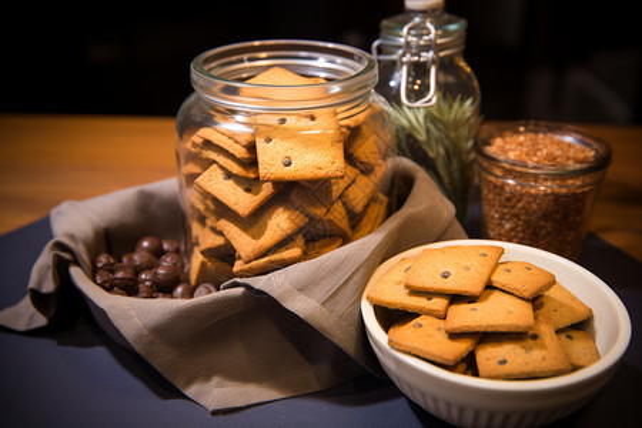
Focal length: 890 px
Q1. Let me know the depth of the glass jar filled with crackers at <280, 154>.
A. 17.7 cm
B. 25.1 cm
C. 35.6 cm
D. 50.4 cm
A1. D.

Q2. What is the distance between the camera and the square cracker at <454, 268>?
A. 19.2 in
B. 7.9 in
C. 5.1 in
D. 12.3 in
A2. A.

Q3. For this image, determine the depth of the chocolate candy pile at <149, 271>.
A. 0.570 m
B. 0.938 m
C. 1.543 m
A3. A.

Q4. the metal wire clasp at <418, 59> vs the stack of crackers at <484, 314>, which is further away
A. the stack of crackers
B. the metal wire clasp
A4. B.

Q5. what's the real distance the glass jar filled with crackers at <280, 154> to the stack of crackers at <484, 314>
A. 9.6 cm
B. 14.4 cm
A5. B.

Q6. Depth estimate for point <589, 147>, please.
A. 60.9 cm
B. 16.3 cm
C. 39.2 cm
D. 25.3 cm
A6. A.

